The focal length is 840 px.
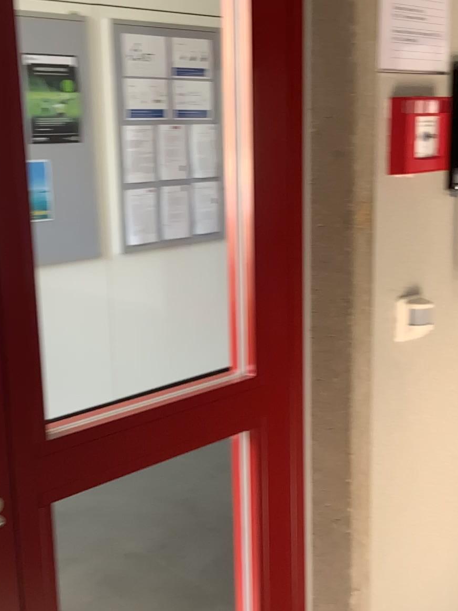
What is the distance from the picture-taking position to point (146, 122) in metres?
4.56

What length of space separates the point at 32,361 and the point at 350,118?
0.66 m

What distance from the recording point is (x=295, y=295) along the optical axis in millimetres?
1471

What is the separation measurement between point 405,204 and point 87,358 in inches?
124

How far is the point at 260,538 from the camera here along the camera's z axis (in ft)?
4.88

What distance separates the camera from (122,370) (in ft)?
15.4

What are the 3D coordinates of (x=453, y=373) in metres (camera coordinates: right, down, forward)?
(0.48, 0.15, 1.81)

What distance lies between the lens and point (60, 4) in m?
4.09

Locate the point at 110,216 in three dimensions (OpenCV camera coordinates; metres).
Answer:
(-0.63, -0.47, 4.48)

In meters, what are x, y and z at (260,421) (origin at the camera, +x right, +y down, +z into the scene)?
(0.05, 0.20, 1.44)

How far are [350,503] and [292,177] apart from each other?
0.60 metres

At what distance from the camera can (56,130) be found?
4.17 metres

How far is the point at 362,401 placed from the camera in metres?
1.51

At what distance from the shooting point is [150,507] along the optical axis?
3.43 m

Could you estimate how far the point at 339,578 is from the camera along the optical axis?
1563 millimetres
